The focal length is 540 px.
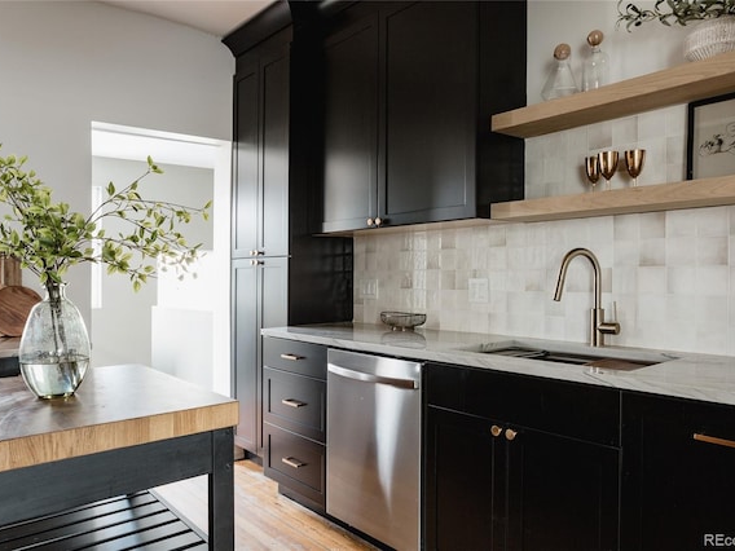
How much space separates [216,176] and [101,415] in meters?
3.00

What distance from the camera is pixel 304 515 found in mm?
2746

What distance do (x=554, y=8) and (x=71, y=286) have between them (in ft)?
9.80

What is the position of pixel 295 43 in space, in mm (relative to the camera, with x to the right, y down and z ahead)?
(-423, -1368, 3193)

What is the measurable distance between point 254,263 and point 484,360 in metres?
1.94

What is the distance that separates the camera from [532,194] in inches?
96.6

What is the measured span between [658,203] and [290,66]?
7.24ft

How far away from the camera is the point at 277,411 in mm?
2967

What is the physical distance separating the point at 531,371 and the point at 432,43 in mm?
1584

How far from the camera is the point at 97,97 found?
330cm

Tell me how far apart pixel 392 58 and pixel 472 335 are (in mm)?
1420

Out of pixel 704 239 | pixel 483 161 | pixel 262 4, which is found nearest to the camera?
pixel 704 239

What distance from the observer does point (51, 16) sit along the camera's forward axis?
3143mm

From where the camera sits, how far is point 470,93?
2.32m

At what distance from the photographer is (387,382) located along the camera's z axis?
2245mm

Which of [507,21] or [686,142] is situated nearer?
[686,142]

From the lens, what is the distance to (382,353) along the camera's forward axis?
2298mm

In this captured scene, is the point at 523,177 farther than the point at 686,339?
Yes

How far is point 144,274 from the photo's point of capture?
1.46 m

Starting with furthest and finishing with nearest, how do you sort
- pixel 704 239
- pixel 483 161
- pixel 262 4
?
1. pixel 262 4
2. pixel 483 161
3. pixel 704 239

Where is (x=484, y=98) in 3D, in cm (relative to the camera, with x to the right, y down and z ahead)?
(50, -76, 232)

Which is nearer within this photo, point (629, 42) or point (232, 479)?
point (232, 479)

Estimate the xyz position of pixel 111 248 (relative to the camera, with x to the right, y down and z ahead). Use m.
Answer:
(-0.64, -0.07, 1.36)
